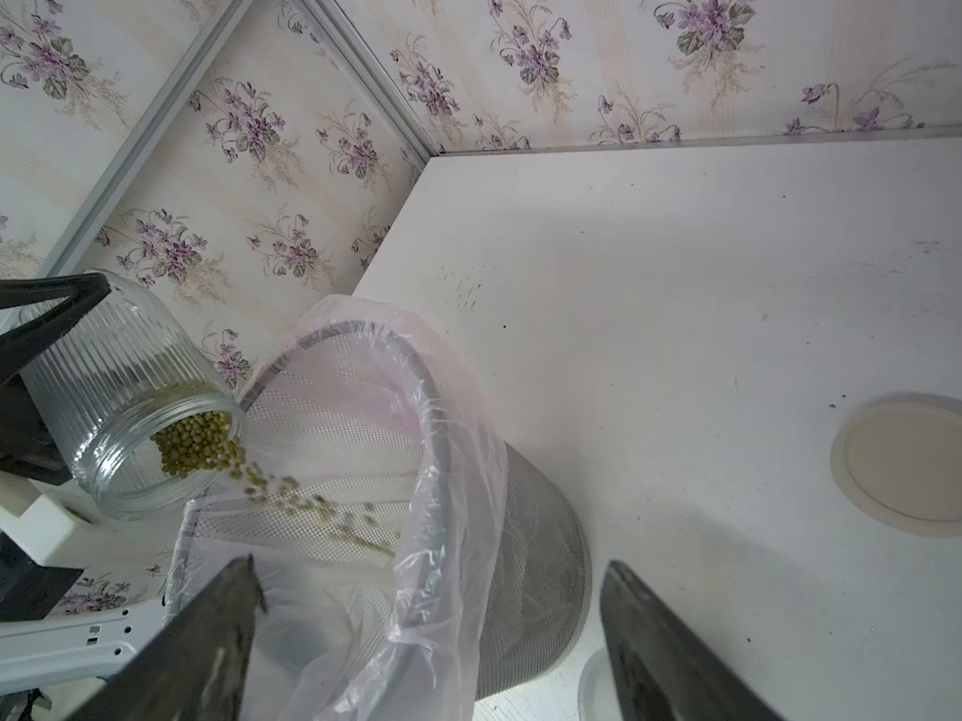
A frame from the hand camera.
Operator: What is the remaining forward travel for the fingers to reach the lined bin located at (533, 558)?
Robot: approximately 14.5 centimetres
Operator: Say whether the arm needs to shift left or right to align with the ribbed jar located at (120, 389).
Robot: left
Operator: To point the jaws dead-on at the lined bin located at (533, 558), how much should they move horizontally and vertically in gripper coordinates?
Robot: 7.8 centimetres right, then 17.5 centimetres down
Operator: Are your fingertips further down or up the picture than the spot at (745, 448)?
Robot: down
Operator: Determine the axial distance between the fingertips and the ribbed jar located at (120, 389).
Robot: approximately 11.7 centimetres
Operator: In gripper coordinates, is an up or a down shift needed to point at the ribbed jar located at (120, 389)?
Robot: down
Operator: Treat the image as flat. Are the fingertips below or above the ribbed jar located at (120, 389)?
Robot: below
